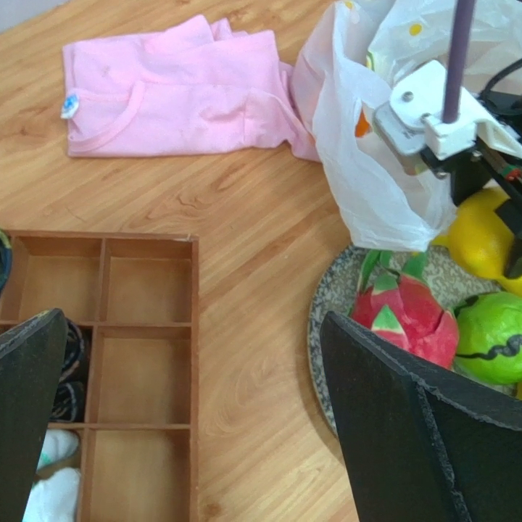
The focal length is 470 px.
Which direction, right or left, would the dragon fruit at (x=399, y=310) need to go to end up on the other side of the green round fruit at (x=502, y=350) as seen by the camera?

right

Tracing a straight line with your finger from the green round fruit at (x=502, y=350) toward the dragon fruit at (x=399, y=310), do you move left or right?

left

